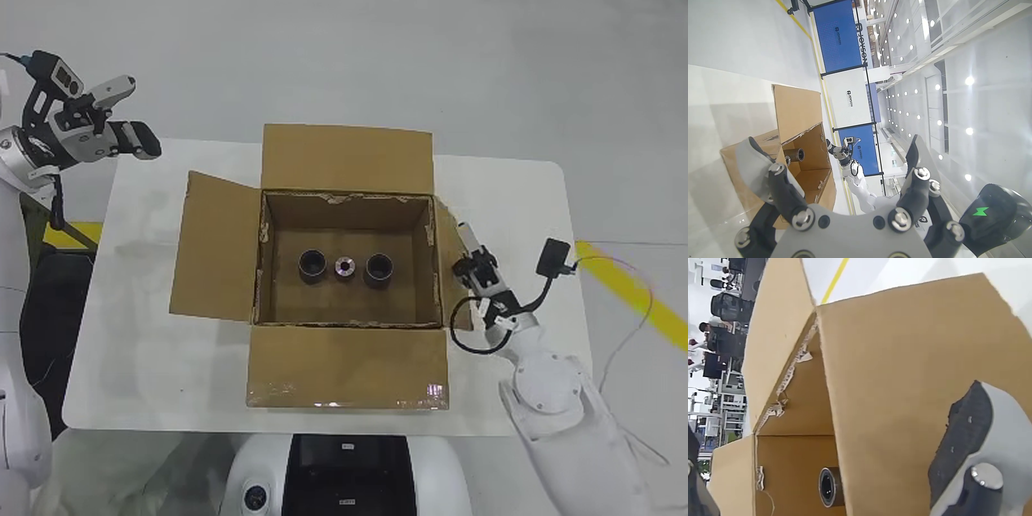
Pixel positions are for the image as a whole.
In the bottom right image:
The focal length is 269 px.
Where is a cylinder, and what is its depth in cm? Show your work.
Position in the image: (829, 487)
Endpoints: (828, 467), (832, 506)
Size in pixels = √((832 - 828)² + (506 - 467)²) = 39 px
Physical size ≈ 4.8 cm
Distance from the camera = focal length · physical size / size in pixels = 269 · 4.8 / 39 = 33.1 cm
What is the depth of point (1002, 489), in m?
0.070
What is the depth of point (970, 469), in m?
0.073
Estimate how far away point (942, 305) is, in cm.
19.6
